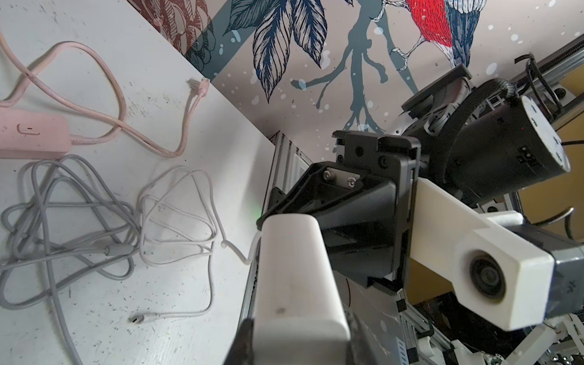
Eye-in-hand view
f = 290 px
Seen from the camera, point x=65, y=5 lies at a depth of 46 centimetres.
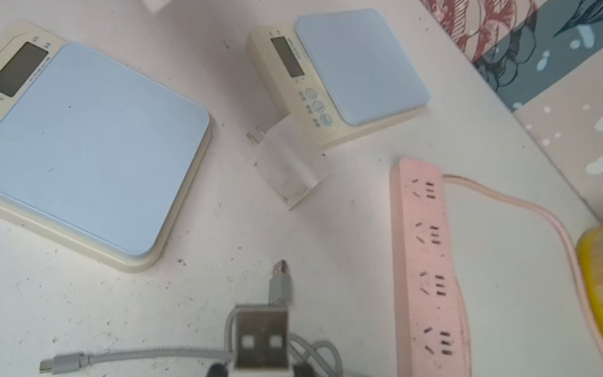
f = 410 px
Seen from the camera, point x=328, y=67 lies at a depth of 41 centimetres.
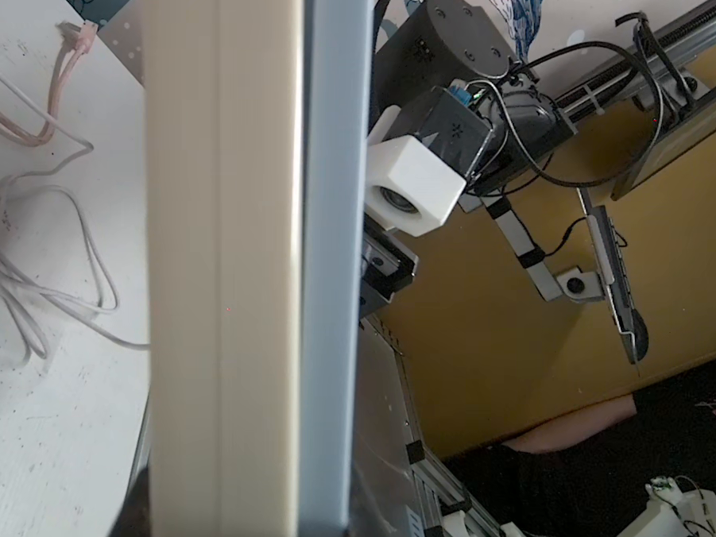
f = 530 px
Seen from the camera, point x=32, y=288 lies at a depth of 37 centimetres.
